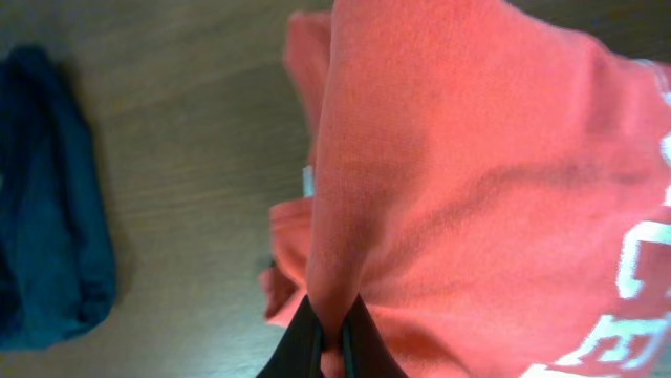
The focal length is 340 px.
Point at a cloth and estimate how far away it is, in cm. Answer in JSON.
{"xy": [459, 225], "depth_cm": 10.5}
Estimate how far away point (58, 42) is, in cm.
30.0
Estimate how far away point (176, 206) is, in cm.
28.1
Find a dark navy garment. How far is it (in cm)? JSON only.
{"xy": [57, 257], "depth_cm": 27.2}
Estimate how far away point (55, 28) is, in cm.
30.0
